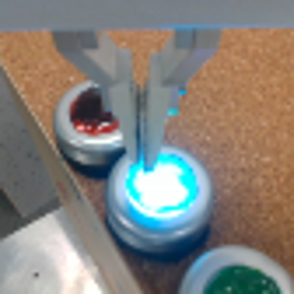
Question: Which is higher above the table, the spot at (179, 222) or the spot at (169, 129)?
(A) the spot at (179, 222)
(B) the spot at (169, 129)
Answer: A

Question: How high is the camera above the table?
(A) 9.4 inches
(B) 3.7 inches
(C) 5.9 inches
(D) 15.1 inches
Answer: A

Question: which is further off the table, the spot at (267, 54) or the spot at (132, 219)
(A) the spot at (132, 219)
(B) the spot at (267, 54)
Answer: A

